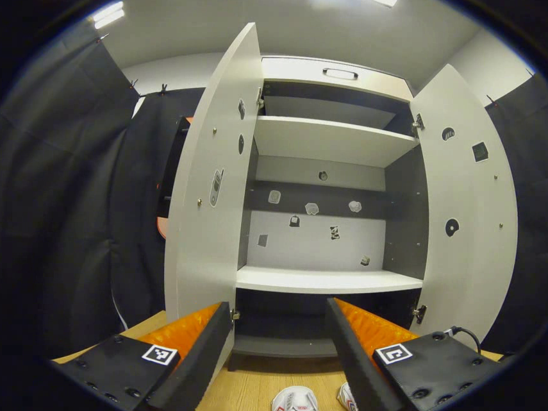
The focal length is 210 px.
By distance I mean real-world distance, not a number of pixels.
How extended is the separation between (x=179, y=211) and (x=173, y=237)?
0.026 meters

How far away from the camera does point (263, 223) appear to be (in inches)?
27.99

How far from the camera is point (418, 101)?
16.43 inches

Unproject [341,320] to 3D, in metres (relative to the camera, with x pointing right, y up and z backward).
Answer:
(0.044, -0.085, -0.109)

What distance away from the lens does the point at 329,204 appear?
0.711 meters

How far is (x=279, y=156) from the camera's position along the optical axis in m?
0.739

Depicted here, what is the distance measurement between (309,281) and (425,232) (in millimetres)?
341

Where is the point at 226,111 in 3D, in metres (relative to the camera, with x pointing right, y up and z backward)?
(-0.068, 0.151, -0.259)

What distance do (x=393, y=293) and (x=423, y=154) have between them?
0.487 metres

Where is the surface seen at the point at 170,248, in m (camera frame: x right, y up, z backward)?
(-0.091, -0.042, -0.160)

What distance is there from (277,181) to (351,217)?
30.3 centimetres

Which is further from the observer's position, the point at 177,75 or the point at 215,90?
the point at 177,75

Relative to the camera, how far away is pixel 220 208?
0.286 meters

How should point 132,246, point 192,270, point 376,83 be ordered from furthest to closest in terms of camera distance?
point 132,246 > point 376,83 > point 192,270

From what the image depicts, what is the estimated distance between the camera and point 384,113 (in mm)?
583

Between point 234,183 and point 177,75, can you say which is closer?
point 234,183

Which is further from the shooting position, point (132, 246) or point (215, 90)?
point (132, 246)

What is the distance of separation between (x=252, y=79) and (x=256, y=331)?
76.5 centimetres

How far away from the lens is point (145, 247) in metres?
0.865

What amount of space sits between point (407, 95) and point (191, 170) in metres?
0.702

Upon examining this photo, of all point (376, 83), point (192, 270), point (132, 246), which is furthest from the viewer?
point (132, 246)

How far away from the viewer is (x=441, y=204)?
1.201 ft

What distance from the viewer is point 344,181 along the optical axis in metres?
0.717
